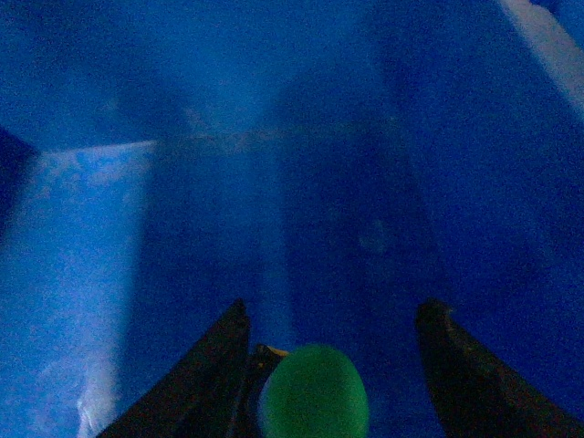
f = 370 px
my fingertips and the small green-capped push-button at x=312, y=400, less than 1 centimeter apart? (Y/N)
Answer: N
